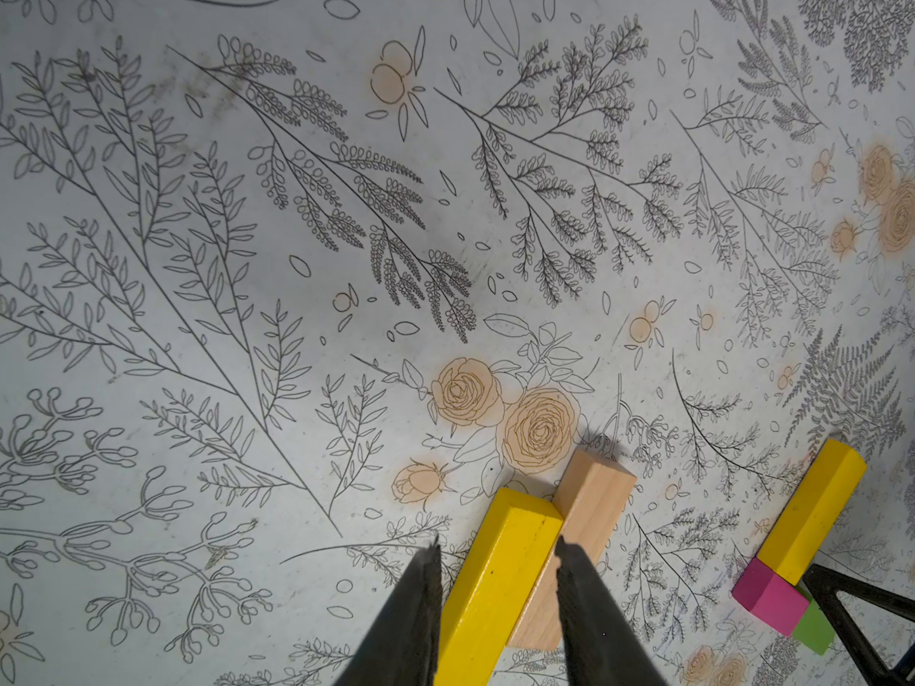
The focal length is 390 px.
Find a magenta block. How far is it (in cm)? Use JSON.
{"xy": [765, 593], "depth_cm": 25.0}
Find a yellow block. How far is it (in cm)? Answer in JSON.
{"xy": [515, 538], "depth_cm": 16.6}
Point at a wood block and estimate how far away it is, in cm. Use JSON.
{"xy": [596, 485], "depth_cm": 17.6}
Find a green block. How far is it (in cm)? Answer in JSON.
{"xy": [815, 634], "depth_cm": 27.8}
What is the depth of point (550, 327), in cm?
16.6
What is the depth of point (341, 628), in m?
0.16
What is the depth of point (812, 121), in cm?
19.6
